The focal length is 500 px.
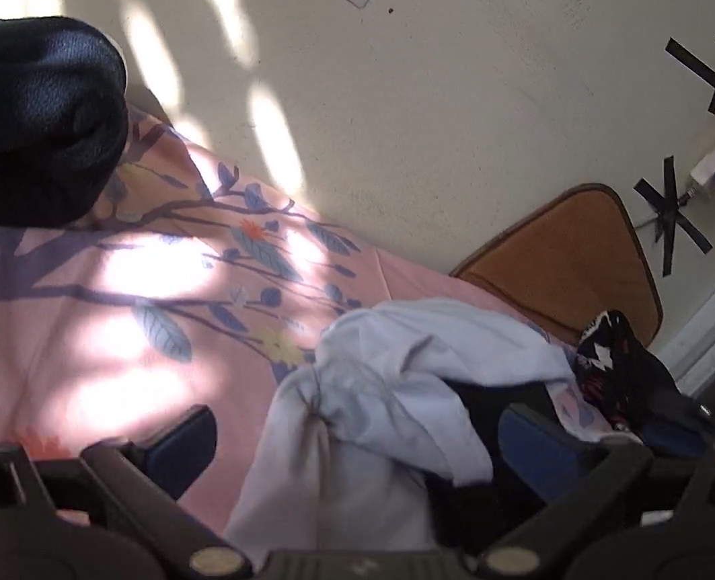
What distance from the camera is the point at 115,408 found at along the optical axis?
0.192 meters

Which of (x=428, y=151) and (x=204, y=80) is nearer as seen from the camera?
(x=204, y=80)

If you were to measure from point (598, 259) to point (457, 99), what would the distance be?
0.285 metres

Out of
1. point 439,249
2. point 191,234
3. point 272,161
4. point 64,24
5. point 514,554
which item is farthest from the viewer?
point 439,249

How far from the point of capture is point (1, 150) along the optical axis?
198mm

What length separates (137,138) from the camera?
0.396 m

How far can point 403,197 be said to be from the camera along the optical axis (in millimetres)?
516

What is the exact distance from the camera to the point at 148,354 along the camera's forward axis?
228 millimetres

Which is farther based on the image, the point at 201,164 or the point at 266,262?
the point at 201,164

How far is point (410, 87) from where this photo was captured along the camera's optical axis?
0.447 meters

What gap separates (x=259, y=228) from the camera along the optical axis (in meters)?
0.410

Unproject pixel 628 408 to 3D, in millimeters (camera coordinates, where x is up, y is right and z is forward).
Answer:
(-131, 300, 489)

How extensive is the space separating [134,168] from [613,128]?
49.6 centimetres

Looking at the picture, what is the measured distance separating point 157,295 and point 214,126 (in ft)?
0.763

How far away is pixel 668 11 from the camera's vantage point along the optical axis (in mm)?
419

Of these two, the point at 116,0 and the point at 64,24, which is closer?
the point at 64,24

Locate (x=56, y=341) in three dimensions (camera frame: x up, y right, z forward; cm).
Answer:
(-2.2, -13.6, 19.6)

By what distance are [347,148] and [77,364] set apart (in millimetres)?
346

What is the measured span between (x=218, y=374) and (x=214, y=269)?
0.096 meters

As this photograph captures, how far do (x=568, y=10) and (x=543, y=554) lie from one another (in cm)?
51.0

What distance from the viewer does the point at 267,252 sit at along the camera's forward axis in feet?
1.275

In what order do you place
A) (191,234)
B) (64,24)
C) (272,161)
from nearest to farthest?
(64,24)
(191,234)
(272,161)

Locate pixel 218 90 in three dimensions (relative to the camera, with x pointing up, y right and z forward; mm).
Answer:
(181, -126, 419)
